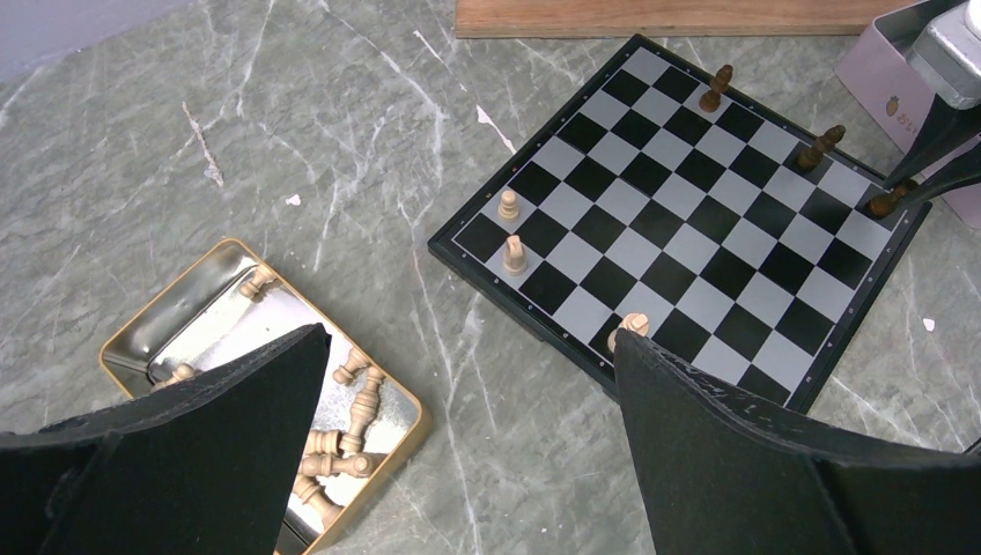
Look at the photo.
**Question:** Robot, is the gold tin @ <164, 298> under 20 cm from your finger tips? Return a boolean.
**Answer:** False

